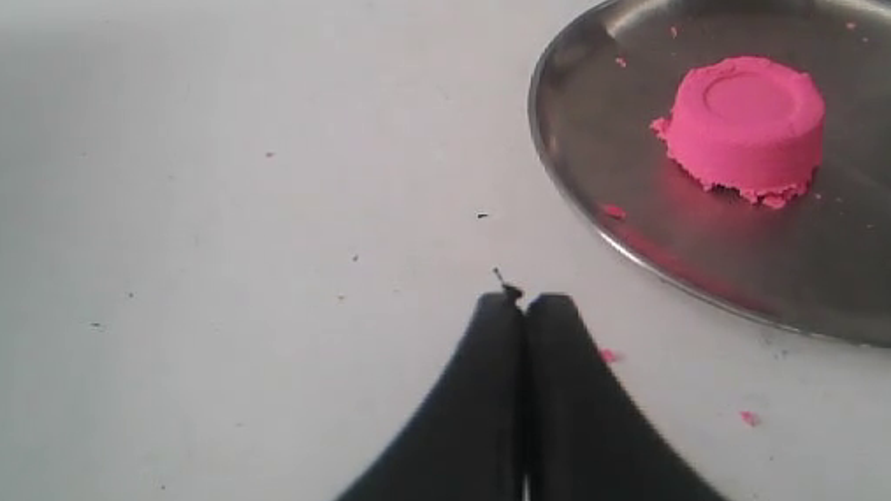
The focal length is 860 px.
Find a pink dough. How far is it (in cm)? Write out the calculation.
Location: (746, 125)
Edge pixels: (674, 106), (821, 148)
Apparent span = √((821 − 674)² + (148 − 106)²) = 153 px
True span ≈ 6.4 cm
Depth = focal length × true span ÷ apparent span = 860 × 6.4 ÷ 153 = 36.0 cm
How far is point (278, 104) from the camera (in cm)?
41.8
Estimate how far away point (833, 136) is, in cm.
40.4
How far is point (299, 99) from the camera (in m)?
0.423
